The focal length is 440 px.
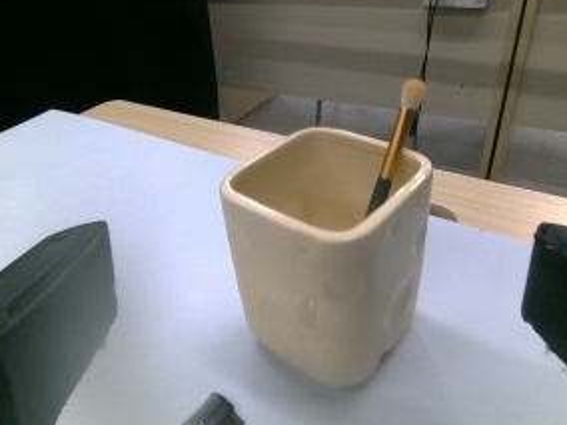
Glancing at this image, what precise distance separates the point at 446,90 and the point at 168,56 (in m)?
0.906

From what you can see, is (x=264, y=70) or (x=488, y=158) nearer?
(x=488, y=158)

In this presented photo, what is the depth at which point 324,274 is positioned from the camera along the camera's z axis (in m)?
0.181

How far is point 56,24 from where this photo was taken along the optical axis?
1.158m

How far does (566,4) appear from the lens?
1.135 meters

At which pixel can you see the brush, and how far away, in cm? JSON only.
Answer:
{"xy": [396, 150], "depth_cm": 21.4}

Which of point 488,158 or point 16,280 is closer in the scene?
point 16,280

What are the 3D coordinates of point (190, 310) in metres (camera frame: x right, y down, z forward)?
(-0.062, 0.066, 0.291)

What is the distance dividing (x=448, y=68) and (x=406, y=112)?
4.245 feet

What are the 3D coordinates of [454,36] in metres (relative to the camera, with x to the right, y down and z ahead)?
(0.511, -0.527, 1.294)

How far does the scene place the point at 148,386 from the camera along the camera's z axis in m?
0.248

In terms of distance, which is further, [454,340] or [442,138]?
[442,138]

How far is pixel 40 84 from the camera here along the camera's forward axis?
3.794 ft

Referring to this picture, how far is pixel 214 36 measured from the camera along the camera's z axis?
5.622 feet

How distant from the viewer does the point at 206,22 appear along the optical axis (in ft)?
4.265

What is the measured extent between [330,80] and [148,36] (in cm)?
64.0

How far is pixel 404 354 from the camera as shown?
0.251 meters

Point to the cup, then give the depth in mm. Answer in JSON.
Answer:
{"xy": [326, 256], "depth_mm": 175}

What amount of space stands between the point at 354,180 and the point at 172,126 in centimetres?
39.8
